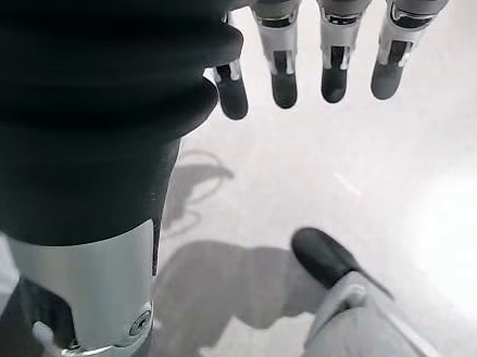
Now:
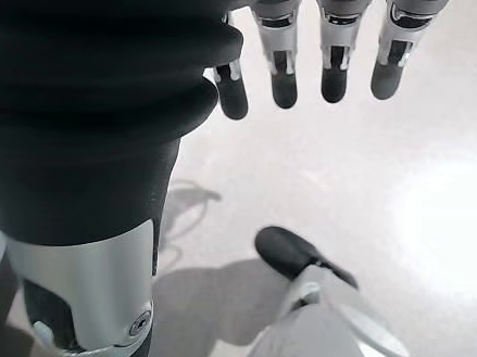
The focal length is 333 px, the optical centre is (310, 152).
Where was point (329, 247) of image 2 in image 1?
[369, 258]
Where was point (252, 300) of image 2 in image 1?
[283, 298]
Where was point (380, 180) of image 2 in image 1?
[432, 195]
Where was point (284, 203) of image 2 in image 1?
[326, 204]
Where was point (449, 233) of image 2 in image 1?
out of view
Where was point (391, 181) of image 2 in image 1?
[443, 198]
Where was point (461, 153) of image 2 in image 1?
out of view
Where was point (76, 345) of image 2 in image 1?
on the gripper
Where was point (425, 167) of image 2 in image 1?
out of view
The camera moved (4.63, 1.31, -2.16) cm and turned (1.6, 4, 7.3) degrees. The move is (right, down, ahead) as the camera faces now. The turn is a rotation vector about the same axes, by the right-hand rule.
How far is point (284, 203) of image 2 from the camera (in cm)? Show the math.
In image 1: (326, 204)
Lens distortion: small
With the camera's turn undone = (326, 204) rotated by (-1.6, -4, -7.3) degrees = (310, 212)
Shift in x = 310 - 284 = 26 px
Pixels from centre = 310 - 310 = 0 px
Depth = (focal length × move right - pixels from centre × move ahead) / shift = (333 × 4.63 - 0 × (-2.16)) / 26 = (1541.79 - 0) / 26 = 1541.79 / 26 = 59.3 cm
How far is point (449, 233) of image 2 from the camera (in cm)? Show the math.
In image 1: out of view, so can't triangulate
Estimated depth ≈ 54.6 cm
